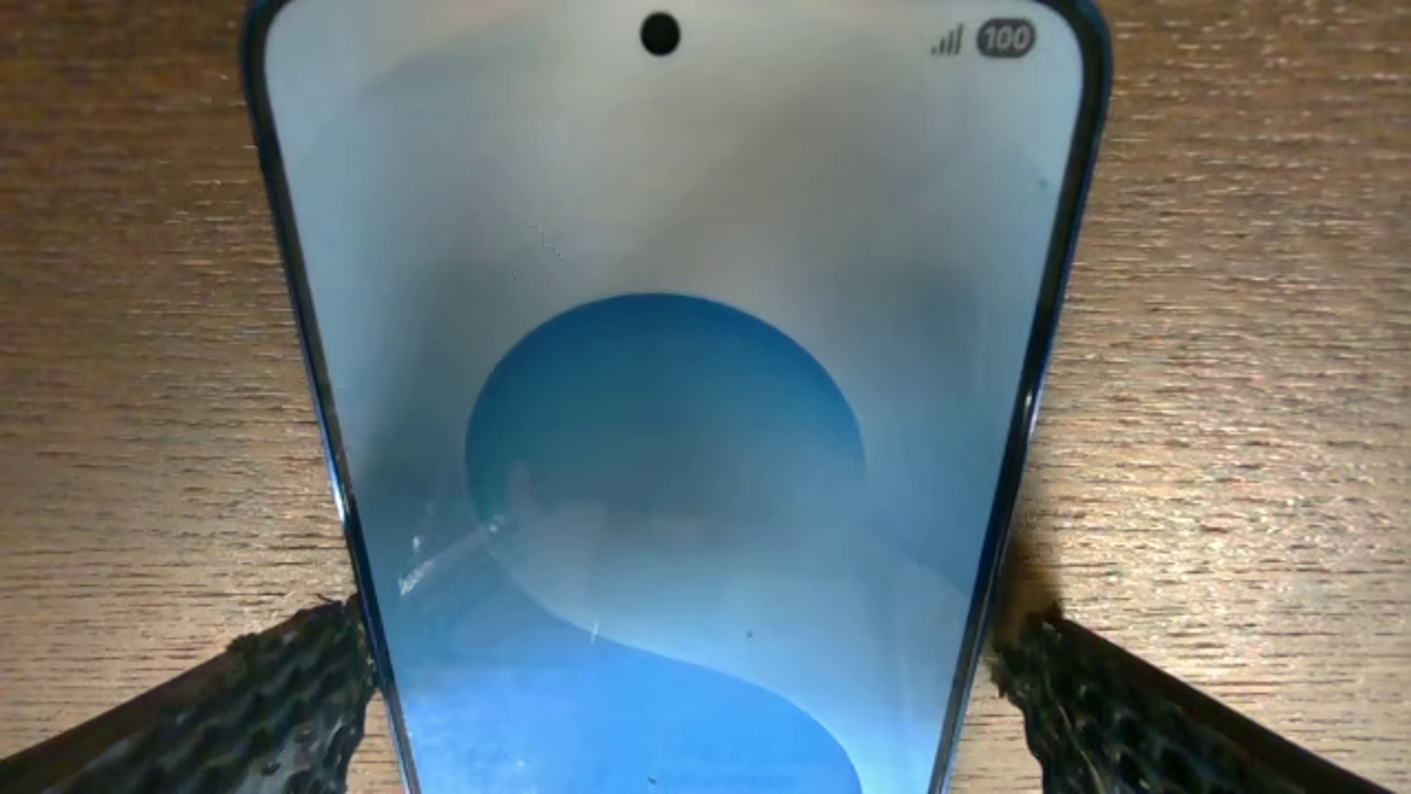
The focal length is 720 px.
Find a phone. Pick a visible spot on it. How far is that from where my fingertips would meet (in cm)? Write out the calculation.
Where the fingertips would meet: at (700, 652), depth ≈ 9.5 cm
Phone: at (677, 223), depth ≈ 6.9 cm
Forward = object depth − fingertip depth = 6.9 − 9.5 = -2.6 cm
Right of the fingertips ≈ -0.2 cm
Down from the fingertips ≈ -5.1 cm
Total distance = √(forward² + right² + down²) = √((-2.6)² + (-0.2)² + (-5.1)²) = 5.7 cm
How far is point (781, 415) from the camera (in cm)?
7.7
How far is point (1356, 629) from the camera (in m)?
0.10
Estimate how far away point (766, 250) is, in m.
0.07
